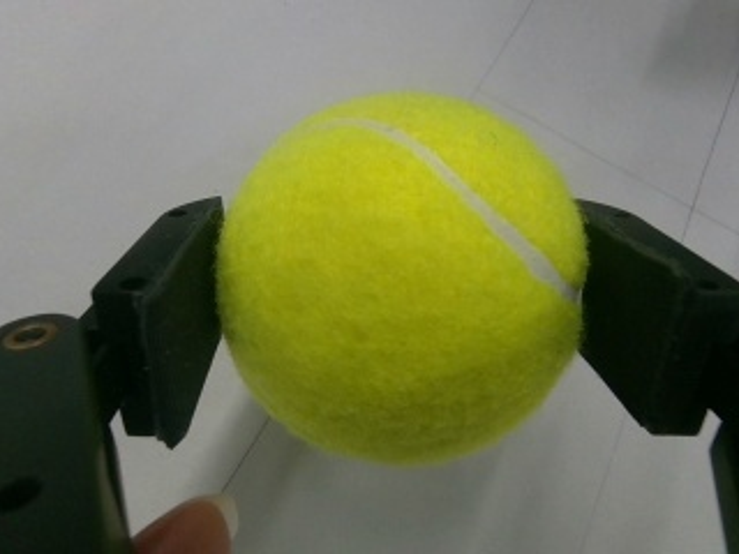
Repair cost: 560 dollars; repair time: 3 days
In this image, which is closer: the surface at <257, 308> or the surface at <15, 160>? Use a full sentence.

Of the surface at <257, 308> and the surface at <15, 160>, the lower depth value goes to the surface at <257, 308>.

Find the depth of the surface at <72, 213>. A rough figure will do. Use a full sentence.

The surface at <72, 213> sits 15 cm from the camera.

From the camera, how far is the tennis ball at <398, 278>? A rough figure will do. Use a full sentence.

In this image, the depth of the tennis ball at <398, 278> is roughly 8 cm.

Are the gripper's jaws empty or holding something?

The jaws are holding something.

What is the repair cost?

560 dollars

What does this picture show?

A fuzzy yellow tennis ball with a white seam is held between two black gripper jaws above a pale floor with thin dark lines, with a fingertip visible at the bottom edge.

